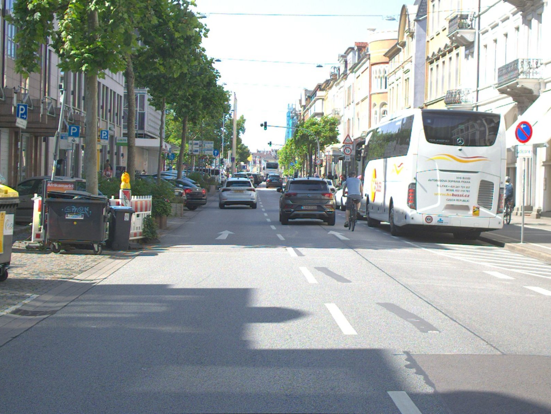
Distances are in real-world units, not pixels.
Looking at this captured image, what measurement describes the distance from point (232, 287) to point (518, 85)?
1457 inches

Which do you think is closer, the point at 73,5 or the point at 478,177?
the point at 73,5

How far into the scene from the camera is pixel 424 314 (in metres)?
13.2

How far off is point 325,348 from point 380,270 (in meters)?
8.88

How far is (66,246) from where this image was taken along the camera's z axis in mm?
23600

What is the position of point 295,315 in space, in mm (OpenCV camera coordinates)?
(222, 1197, 13113)

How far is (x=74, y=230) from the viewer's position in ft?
76.9

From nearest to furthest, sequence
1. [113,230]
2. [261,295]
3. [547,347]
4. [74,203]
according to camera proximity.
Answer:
[547,347], [261,295], [74,203], [113,230]

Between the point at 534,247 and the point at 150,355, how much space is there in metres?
19.7

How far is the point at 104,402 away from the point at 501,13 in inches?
2119

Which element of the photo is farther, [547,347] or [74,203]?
[74,203]

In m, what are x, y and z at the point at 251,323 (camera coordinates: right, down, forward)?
(-0.25, 1.21, 12.41)

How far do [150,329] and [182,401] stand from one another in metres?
3.98

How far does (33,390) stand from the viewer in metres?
8.37

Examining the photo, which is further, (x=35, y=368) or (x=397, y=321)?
(x=397, y=321)

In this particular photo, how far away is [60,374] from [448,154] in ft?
73.2

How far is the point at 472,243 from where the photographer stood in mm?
29903

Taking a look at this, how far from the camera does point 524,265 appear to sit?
2256 cm

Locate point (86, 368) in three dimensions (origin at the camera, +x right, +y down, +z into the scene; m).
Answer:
(-1.51, 1.28, 9.38)

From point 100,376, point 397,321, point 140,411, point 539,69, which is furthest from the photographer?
point 539,69

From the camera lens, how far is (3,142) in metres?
53.3

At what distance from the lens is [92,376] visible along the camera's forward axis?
9027 millimetres

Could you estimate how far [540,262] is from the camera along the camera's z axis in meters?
23.8
